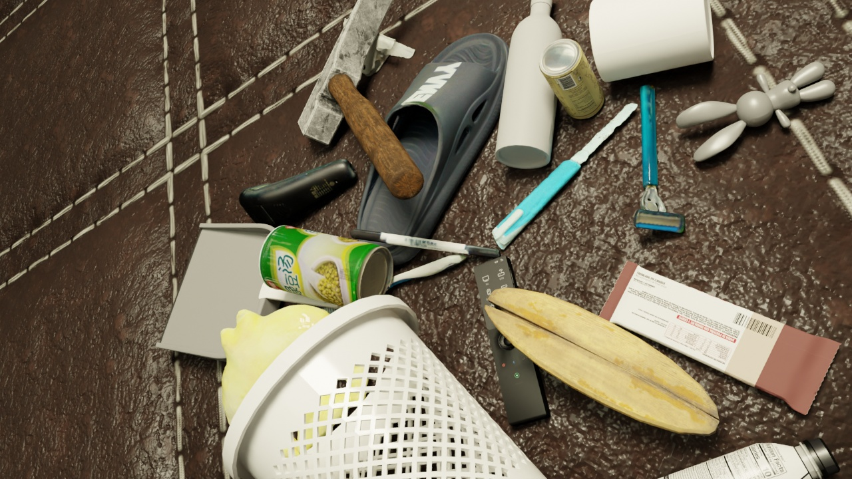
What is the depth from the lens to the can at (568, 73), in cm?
55.5
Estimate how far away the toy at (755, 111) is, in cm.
49.1
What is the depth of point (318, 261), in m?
0.577
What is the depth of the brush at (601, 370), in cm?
48.1
